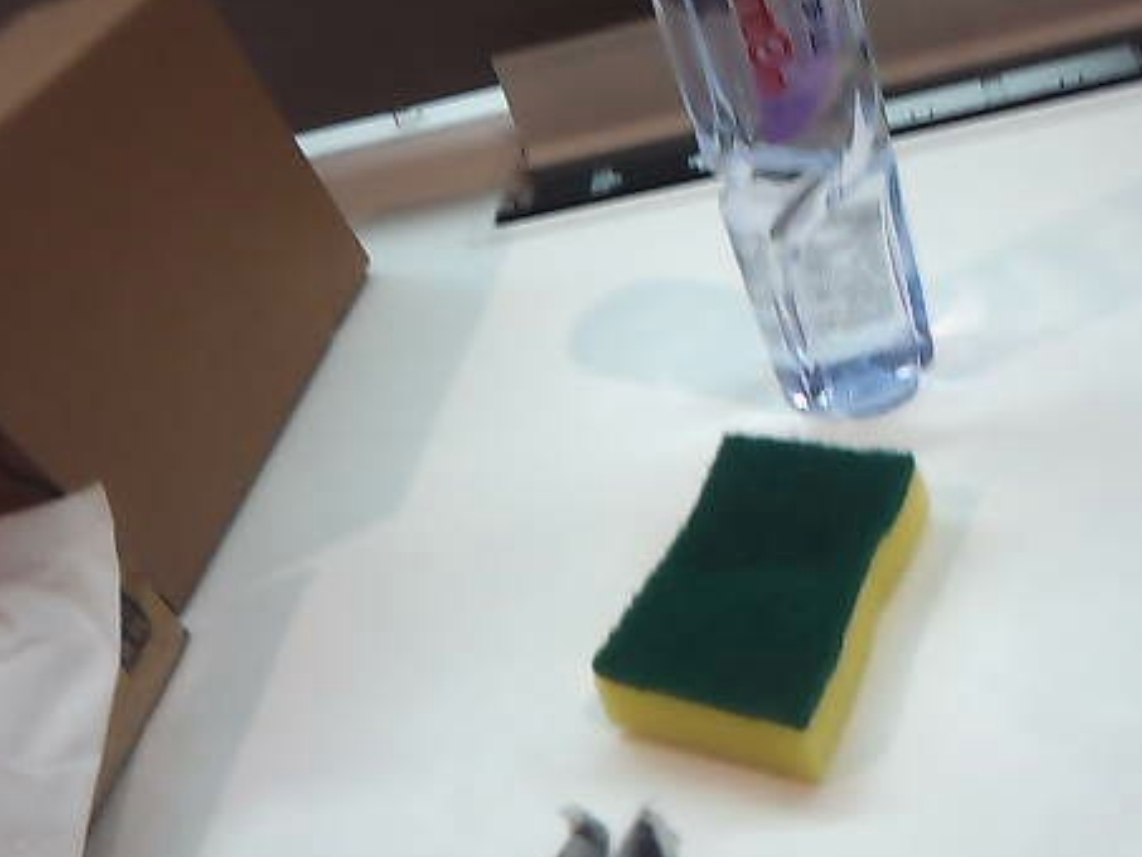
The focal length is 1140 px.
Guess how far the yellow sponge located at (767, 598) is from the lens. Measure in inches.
13.4 in

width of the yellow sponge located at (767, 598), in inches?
2.7 in

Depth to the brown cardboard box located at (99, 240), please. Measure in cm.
43.2 cm

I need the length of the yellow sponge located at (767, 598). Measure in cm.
10.5 cm

